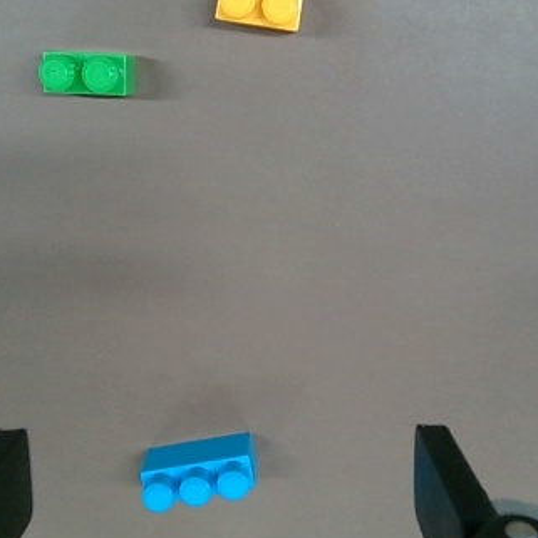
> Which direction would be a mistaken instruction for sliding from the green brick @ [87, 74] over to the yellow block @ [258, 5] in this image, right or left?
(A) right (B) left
B
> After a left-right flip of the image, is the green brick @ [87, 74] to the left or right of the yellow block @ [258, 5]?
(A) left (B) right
B
